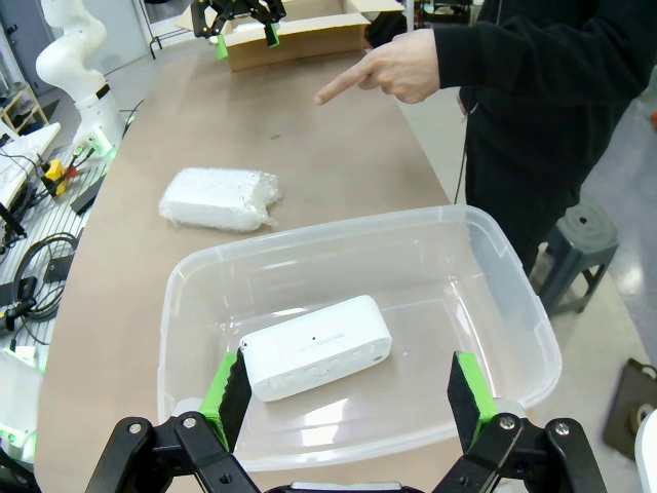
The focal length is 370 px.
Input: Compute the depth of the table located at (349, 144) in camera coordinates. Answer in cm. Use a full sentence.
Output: Seen from the camera, the table located at (349, 144) lies at a depth of 60.8 cm.
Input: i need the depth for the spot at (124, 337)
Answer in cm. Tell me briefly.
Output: The spot at (124, 337) sits 41.7 cm from the camera.
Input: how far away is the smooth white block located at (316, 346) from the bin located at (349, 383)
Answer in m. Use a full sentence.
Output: A string stretched from the bin located at (349, 383) to the smooth white block located at (316, 346) would measure 0.078 m.
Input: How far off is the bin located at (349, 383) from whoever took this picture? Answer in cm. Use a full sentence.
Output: Looking through the camera, the bin located at (349, 383) is about 36.3 cm away.
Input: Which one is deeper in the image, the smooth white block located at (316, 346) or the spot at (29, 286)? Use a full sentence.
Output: Out of the spot at (29, 286) and the smooth white block located at (316, 346), the one further from the camera is the spot at (29, 286).
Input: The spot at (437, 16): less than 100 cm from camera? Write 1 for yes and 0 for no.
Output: 0
